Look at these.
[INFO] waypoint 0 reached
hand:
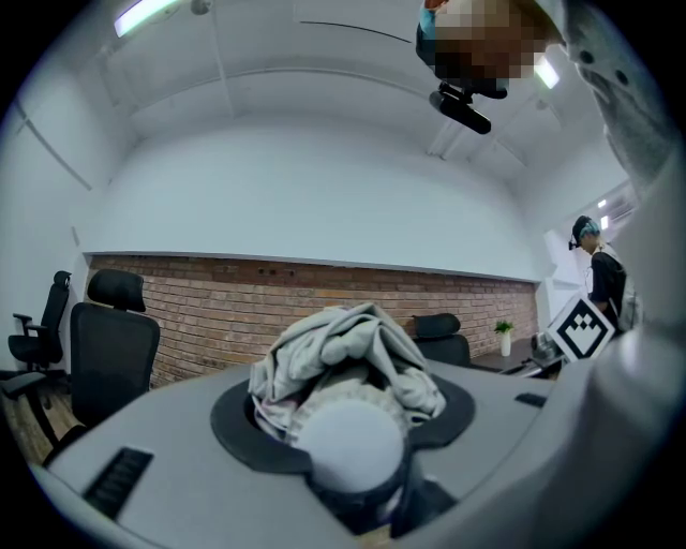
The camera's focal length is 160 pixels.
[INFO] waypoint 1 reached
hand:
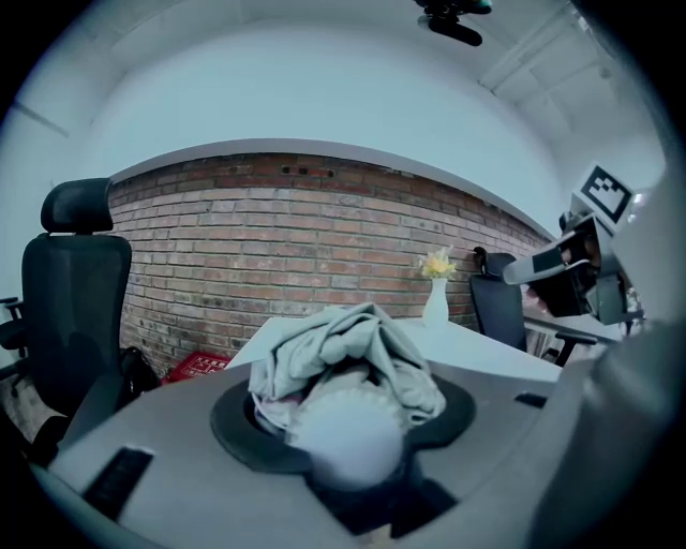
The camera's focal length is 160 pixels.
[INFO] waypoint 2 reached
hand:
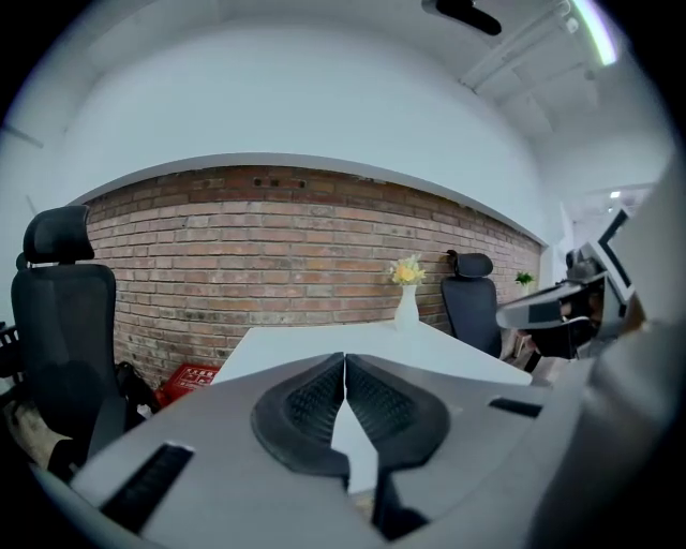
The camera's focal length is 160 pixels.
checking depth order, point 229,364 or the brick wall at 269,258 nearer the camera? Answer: It's point 229,364.
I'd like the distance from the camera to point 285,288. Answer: It's roughly 0.666 m from the lens.
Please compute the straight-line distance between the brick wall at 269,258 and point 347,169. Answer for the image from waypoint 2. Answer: Around 0.505 m.
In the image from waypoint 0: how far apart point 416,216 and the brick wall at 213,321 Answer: About 1.577 m, straight-line.
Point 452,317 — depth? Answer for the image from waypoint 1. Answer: The camera is 0.781 m from point 452,317.
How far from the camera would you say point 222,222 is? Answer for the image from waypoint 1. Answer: 0.586 m, roughly.
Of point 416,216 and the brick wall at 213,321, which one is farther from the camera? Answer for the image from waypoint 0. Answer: The more distant is point 416,216.
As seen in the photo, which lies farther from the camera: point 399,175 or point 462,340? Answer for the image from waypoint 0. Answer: Farther: point 399,175
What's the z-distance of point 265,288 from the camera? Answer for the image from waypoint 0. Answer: Somewhere near 0.939 m.
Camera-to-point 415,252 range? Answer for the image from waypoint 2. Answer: I'd estimate 0.814 m.
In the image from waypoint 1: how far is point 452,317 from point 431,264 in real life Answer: Looks like 0.457 m.
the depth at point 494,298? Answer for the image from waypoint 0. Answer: That's 1.278 m.
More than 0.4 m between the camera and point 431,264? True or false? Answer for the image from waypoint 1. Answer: True.
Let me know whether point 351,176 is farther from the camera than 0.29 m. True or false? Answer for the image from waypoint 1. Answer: True.
